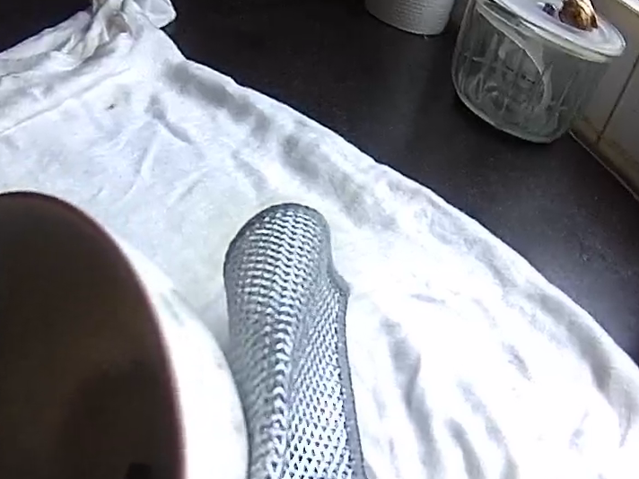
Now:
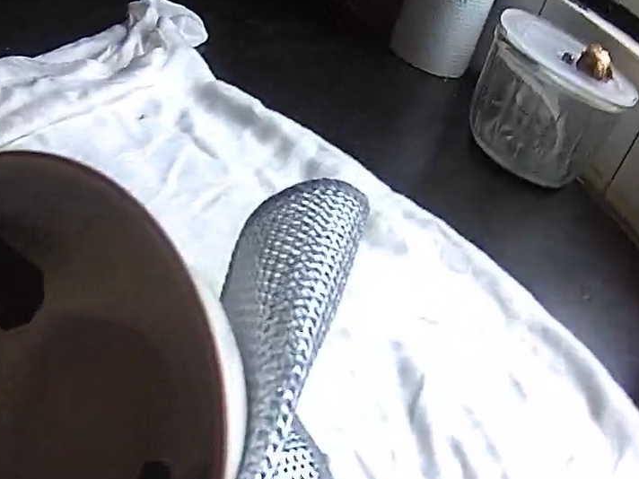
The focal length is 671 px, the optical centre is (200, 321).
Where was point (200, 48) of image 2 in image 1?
[167, 28]
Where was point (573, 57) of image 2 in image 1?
[554, 8]
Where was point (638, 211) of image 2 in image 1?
[633, 161]
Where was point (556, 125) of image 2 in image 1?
[542, 78]
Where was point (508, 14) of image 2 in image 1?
out of view
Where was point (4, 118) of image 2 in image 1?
out of view
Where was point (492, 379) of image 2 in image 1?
[491, 355]
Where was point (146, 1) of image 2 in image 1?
out of view
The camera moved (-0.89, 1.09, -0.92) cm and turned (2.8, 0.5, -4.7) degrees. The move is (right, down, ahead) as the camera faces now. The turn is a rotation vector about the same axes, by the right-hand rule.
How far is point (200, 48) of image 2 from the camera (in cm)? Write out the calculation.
In image 1: (167, 28)
Lens distortion: too large to triangulate
Depth ≈ 42.9 cm
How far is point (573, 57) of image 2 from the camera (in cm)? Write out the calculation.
In image 1: (554, 8)
Lens distortion: too large to triangulate
Depth ≈ 36.1 cm
